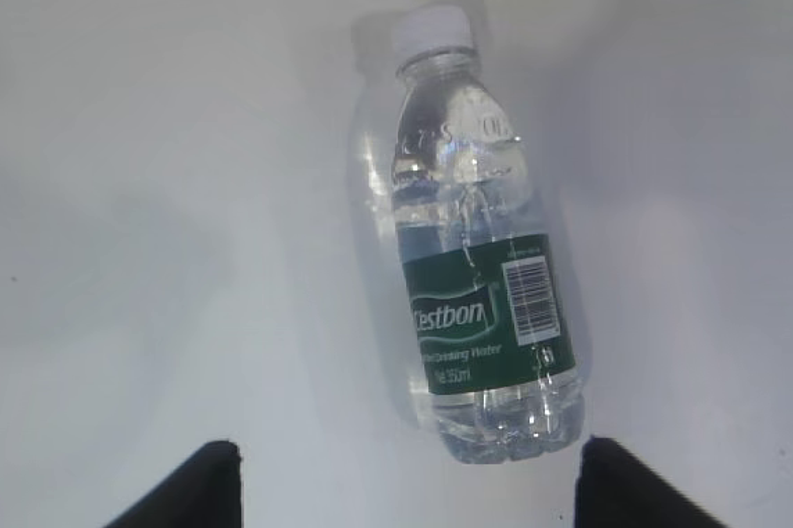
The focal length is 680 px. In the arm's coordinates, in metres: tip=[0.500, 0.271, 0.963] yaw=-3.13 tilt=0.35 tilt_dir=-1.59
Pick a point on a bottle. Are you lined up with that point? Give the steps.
Bottle: at (467, 209)
Where the gripper would land: (396, 369)
Offset right in the image ≈ 0.027 m
Offset up in the image ≈ 0.069 m
Image right, in the arm's axes = (cos(yaw), sin(yaw)) = (cos(-3.13), sin(-3.13)) = (-1.000, -0.012)
Image up, in the arm's axes = (-sin(yaw), cos(yaw)) = (0.012, -1.000)
Move = offset right · image right + offset up · image up = 0.027 · (-1.000, -0.012) + 0.069 · (0.012, -1.000) = (-0.026, -0.069) m
Goal = tip + move = (0.500, 0.271) + (-0.026, -0.069) = (0.474, 0.202) m
Distance to move = √((-0.026)² + (-0.069)²) = 0.074 m
Lined up (within 0.02 m)? 0.074 ≥ 0.02, so no
